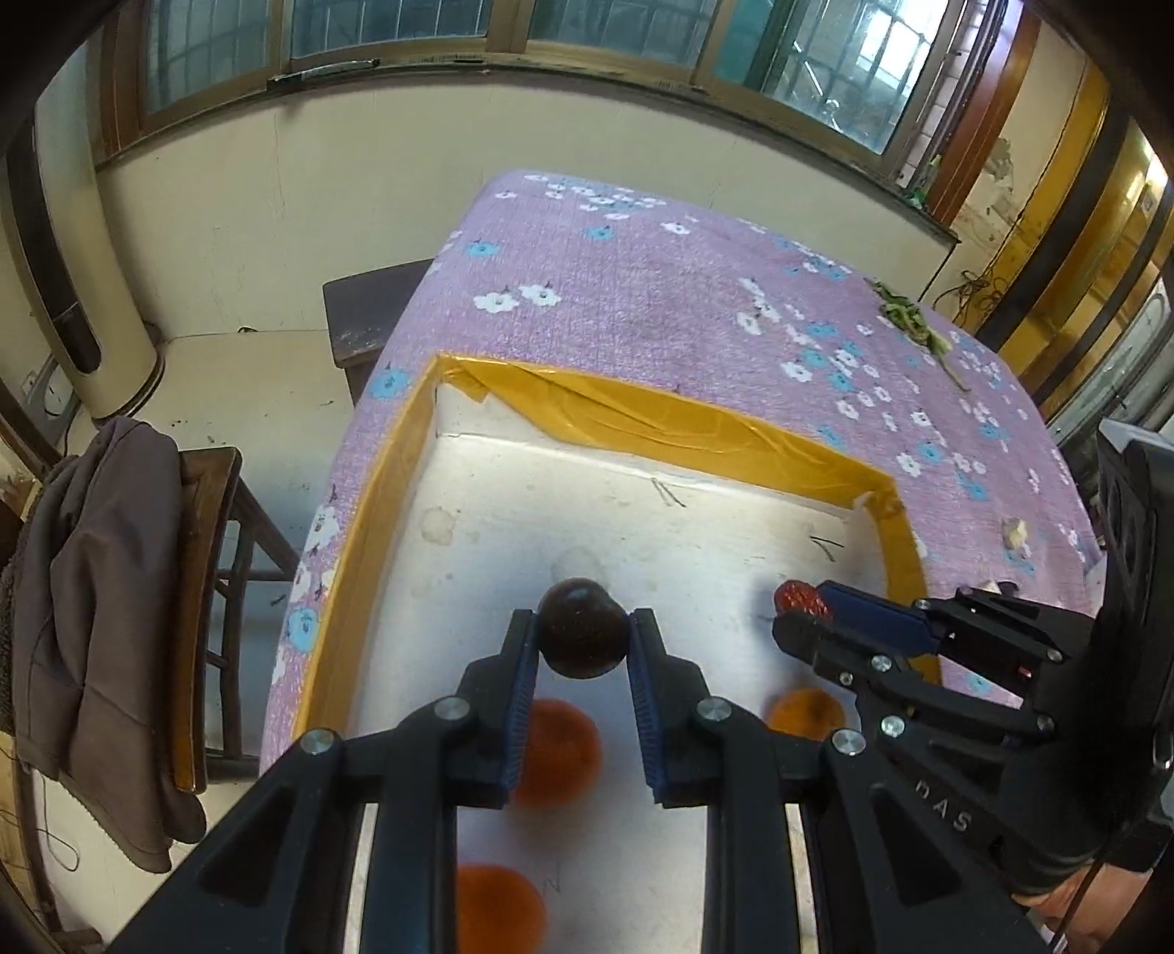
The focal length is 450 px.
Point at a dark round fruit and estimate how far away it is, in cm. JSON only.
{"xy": [583, 627], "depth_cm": 11.4}
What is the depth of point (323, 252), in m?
0.987
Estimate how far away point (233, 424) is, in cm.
101.0
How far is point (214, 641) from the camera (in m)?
0.440
